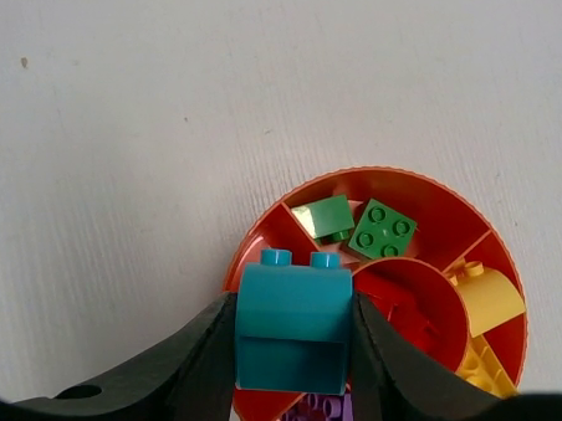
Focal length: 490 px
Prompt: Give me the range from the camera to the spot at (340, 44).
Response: ~34.0cm

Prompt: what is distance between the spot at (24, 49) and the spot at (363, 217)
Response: ~23.2cm

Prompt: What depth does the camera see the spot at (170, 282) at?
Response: ~30.2cm

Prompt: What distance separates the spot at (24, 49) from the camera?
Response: ~31.6cm

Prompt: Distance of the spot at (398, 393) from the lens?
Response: ~7.2cm

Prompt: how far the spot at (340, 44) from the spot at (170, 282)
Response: ~19.5cm

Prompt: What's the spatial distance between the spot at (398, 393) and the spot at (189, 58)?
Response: ~29.4cm

